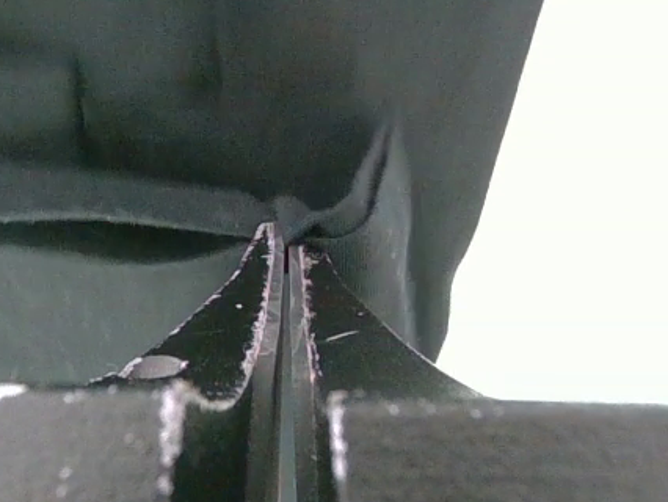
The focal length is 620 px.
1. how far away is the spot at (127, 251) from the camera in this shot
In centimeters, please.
Approximately 21.1 cm.
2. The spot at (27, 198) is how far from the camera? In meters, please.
0.201 m, roughly.
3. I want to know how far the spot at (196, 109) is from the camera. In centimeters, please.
Around 20.3 cm.
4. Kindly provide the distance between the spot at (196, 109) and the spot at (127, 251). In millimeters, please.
roughly 55 mm
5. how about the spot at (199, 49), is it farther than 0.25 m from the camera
no
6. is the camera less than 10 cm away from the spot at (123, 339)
no
